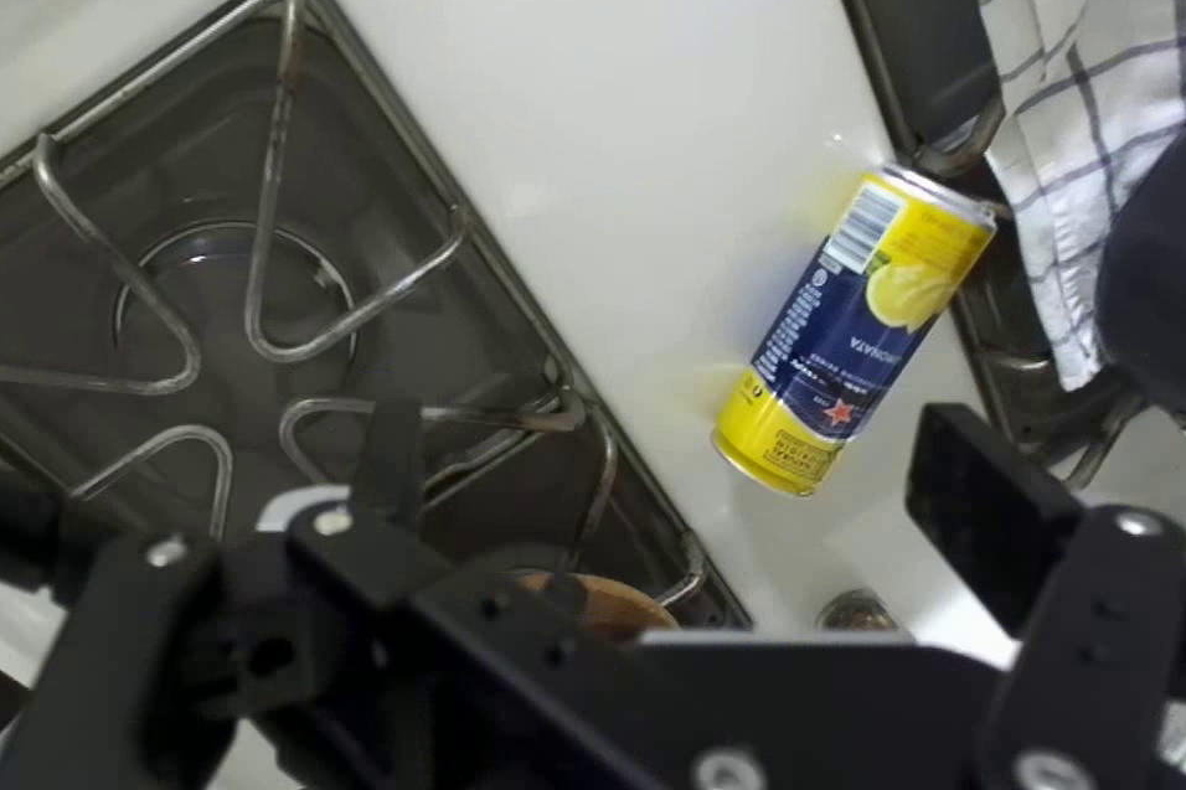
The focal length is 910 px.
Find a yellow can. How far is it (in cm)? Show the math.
Position in the image: (850, 330)
Edges: (757, 481), (941, 186)
Apparent size = √((941 - 757)² + (481 - 186)²) = 348 px
True size ≈ 14.6 cm
Depth = focal length × true size / apparent size = 910 × 14.6 / 348 = 38.2 cm
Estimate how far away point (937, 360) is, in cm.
47.0
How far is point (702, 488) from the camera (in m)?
0.47
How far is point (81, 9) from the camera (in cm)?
30.7
